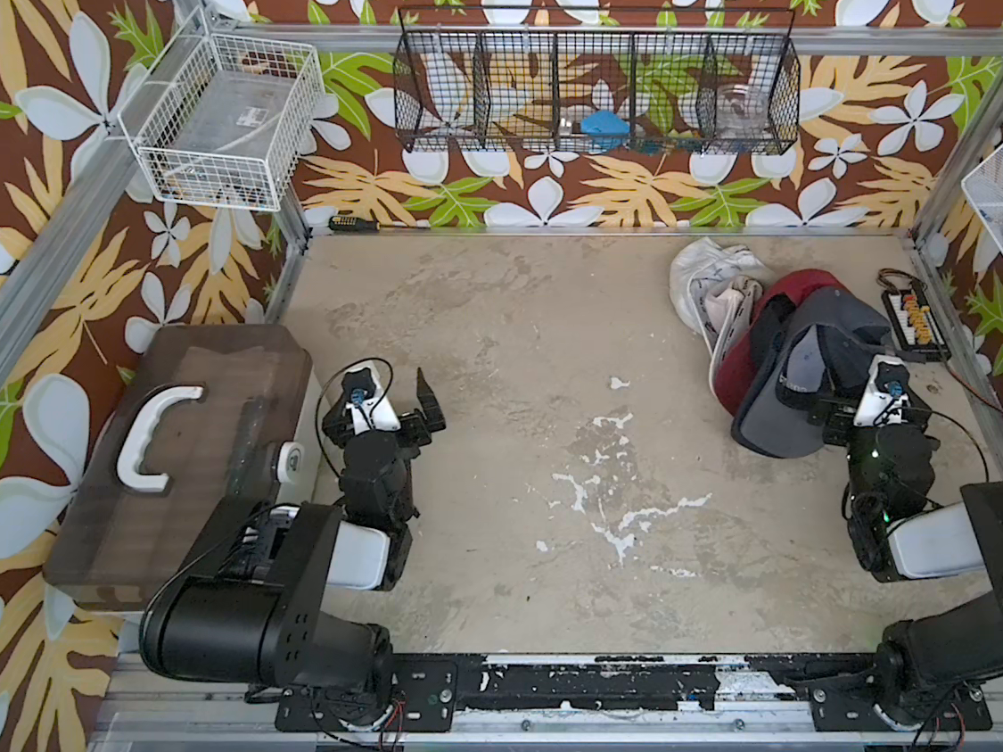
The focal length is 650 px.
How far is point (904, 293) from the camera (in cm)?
112.0
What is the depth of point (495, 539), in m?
0.874
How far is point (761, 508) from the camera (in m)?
0.908
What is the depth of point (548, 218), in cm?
125.8
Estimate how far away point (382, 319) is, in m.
1.105
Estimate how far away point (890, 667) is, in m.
0.672
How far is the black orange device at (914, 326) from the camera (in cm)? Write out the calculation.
Edges: (901, 288), (927, 363)
Physical size ~ 13.5 cm
Apparent size = sqrt((927 - 901)**2 + (363 - 288)**2) = 79 px
Depth = focal length * physical size / apparent size = 650 * 13.5 / 79 = 111.1 cm
